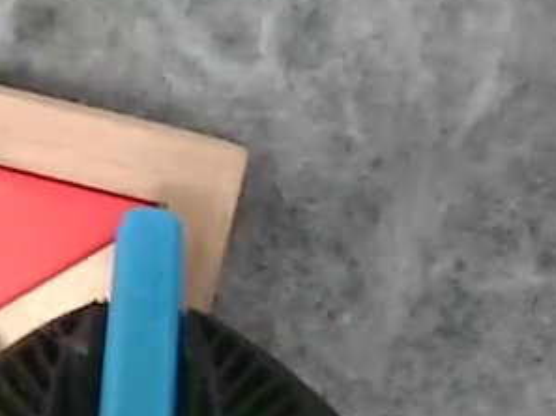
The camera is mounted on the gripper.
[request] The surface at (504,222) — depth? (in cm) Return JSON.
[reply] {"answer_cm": 14.2}
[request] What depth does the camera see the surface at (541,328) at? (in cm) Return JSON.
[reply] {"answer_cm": 14.7}
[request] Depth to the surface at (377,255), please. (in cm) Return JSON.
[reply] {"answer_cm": 14.1}
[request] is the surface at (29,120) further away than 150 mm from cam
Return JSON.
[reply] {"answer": false}
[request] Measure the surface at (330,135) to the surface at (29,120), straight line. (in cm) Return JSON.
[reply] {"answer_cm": 4.7}
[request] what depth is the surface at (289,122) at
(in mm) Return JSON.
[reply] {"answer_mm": 134}
